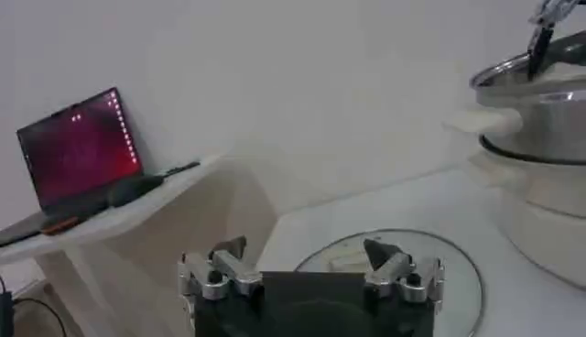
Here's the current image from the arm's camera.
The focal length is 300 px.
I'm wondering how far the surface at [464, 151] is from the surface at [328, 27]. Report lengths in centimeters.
Straight-line distance, the surface at [328, 27] to the surface at [464, 151]: 40.1 cm.
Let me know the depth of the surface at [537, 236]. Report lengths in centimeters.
Relative to the camera, the surface at [537, 236] sits at a depth of 32.9 cm.
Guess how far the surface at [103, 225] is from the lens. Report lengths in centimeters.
The camera depth at the surface at [103, 225] is 45.0 cm.
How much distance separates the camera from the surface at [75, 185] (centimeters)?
From where the picture was taken, the surface at [75, 185] is about 85.6 cm away.
